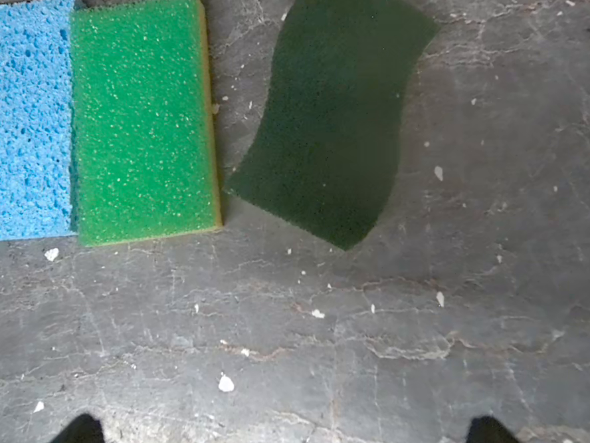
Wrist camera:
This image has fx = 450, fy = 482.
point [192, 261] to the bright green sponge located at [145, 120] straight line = 70 millimetres.
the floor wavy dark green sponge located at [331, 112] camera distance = 202 millimetres.
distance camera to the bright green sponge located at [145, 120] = 216 millimetres.
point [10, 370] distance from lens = 238 millimetres.
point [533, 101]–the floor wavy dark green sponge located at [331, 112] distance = 103 millimetres.
